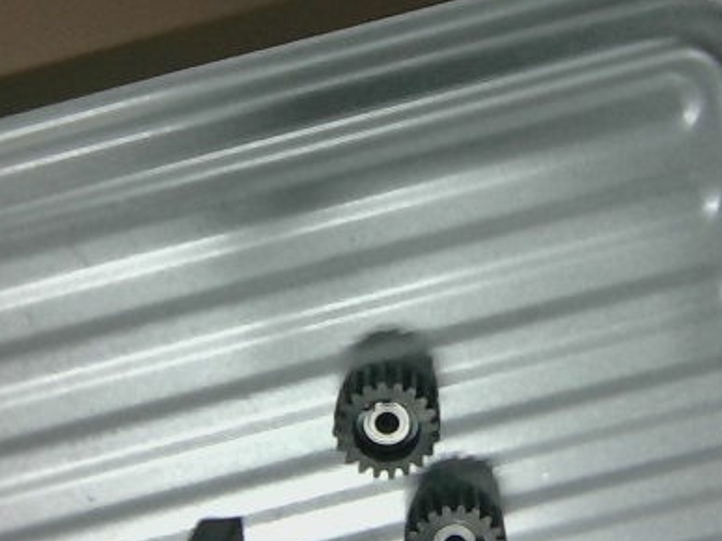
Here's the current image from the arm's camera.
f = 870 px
- Find the distance between the spot at (284,469) and the camera. I need it in cm.
- 19.0 centimeters.
- What is the distance between the camera and the spot at (560,504), in cm?
- 18.9 centimeters.
- In the actual world, the spot at (446,362) is how far from the spot at (459,469), in cm?
- 2.4 centimeters.
- Along the viewing direction, how far away is the spot at (38,243), in cm?
- 18.1 centimeters.
- How far off is the spot at (38,243) from the spot at (553,495), in cm?
- 12.0 centimeters.
